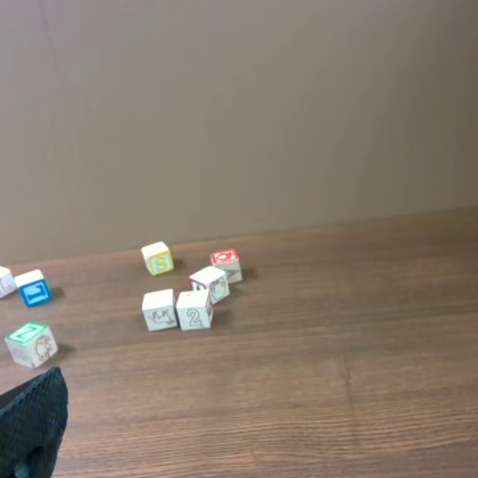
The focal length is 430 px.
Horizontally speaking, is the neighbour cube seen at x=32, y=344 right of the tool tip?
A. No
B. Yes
A
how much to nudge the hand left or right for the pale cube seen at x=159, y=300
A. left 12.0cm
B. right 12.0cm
A
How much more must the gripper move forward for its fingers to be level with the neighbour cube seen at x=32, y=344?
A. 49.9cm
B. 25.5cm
B
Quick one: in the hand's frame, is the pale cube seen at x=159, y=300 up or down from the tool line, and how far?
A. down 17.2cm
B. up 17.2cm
A
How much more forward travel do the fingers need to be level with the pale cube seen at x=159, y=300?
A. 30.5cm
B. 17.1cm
A
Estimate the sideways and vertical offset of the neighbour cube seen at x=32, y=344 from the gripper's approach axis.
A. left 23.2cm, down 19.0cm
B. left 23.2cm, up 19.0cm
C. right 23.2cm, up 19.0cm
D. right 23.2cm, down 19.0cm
A
